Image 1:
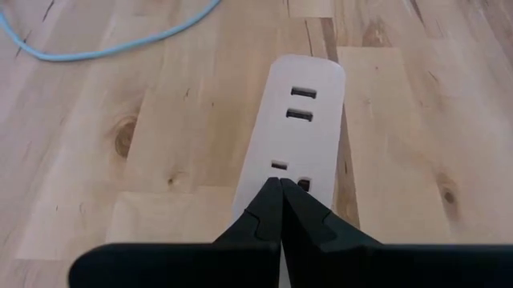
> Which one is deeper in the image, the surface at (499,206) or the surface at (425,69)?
The surface at (425,69) is more distant.
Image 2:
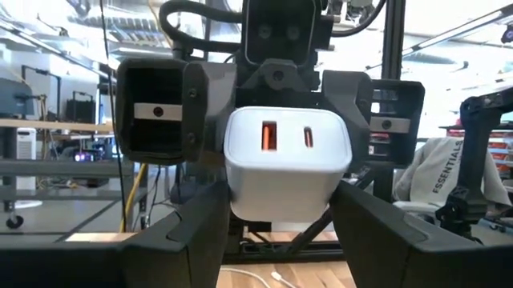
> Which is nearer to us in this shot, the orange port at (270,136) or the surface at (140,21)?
the orange port at (270,136)
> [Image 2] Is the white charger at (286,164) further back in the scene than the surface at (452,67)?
no
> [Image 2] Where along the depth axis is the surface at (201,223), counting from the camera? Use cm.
About 6.7 centimeters.
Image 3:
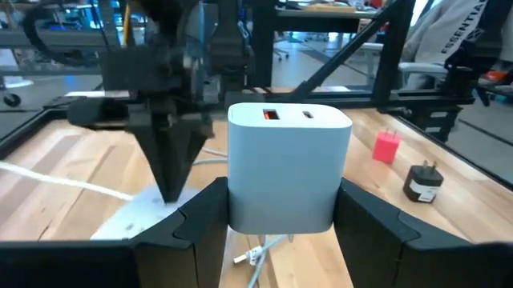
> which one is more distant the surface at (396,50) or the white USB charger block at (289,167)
Looks like the surface at (396,50).
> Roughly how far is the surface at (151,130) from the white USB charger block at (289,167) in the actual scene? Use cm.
The distance is about 16.6 centimeters.
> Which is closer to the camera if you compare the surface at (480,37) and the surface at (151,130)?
The surface at (151,130), by the look of it.
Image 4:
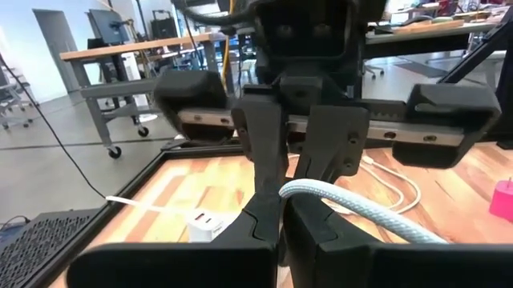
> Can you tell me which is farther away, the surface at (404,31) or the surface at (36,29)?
I think the surface at (36,29).
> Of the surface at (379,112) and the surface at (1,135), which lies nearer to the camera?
the surface at (379,112)
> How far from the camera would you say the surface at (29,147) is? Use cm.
It's roughly 327.1 centimeters from the lens.
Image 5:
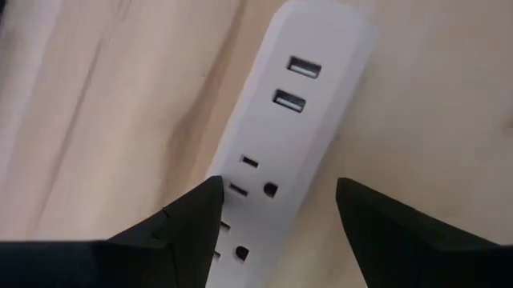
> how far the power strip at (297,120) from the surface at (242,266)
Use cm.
The distance is about 6.5 centimeters.
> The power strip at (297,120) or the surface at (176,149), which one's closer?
the power strip at (297,120)
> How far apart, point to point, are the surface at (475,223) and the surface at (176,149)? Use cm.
roughly 12.2 centimeters
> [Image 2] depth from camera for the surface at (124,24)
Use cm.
390.6 centimeters or so.
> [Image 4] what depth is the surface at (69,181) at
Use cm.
The surface at (69,181) sits about 229.6 centimeters away.
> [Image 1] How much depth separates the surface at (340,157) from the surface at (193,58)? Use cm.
Roughly 3.4 centimeters.
